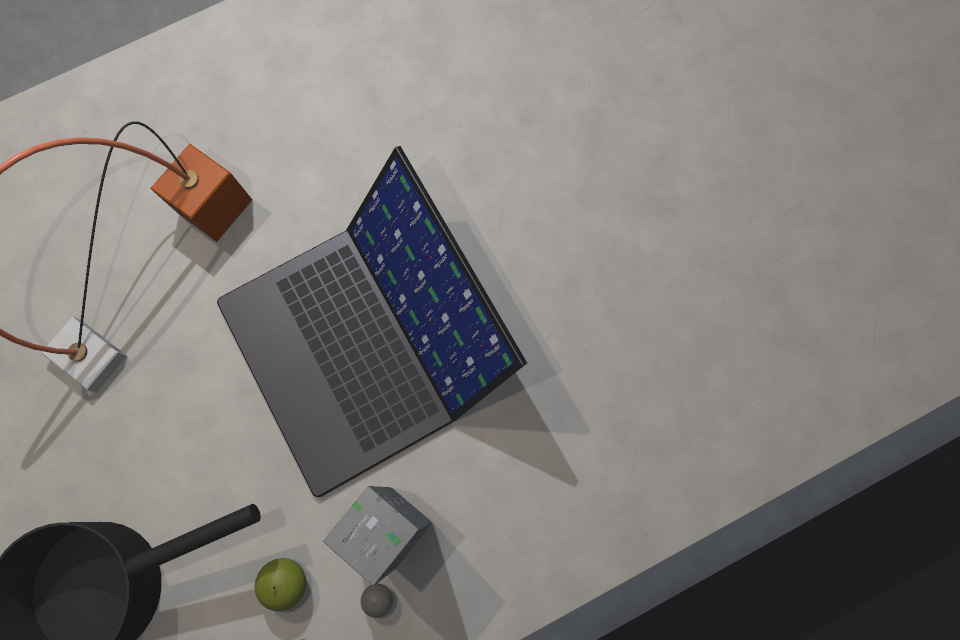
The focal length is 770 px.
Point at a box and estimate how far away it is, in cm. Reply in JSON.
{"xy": [377, 532], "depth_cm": 79.5}
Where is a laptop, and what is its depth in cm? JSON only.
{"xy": [371, 335], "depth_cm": 102.8}
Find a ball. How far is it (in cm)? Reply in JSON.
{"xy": [376, 600], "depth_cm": 92.8}
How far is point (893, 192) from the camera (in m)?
1.08
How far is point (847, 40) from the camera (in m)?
1.13
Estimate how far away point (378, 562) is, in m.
0.79
